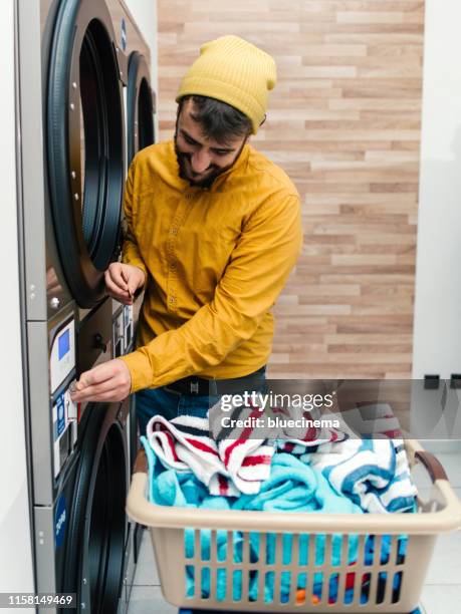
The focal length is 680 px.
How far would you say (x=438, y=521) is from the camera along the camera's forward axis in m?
0.88

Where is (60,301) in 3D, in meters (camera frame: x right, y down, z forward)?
(-0.31, -0.01, 1.23)

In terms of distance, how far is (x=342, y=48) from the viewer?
318 cm

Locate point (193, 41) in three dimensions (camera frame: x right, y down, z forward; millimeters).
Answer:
(-172, -1233, 3160)

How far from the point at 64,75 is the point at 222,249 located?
0.58 meters

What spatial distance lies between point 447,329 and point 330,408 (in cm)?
235

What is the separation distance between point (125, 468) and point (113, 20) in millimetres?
1215

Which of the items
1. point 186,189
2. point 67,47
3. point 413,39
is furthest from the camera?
point 413,39

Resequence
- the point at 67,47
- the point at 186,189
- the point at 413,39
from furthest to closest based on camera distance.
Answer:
the point at 413,39, the point at 186,189, the point at 67,47

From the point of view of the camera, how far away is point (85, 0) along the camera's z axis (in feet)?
4.22

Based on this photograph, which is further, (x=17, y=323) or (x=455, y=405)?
(x=455, y=405)

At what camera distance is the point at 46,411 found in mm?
1151

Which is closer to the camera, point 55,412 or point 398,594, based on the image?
point 398,594

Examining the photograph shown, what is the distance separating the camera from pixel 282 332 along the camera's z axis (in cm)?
339

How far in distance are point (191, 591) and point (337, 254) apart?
253 cm

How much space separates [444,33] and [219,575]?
2.95m

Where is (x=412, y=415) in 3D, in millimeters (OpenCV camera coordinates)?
(938, 562, 3516)

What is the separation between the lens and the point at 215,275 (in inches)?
64.5

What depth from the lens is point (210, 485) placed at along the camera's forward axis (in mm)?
1035

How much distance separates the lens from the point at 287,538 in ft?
3.16

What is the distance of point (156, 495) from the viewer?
103 cm

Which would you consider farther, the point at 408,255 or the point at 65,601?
the point at 408,255

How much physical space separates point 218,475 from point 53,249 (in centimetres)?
48
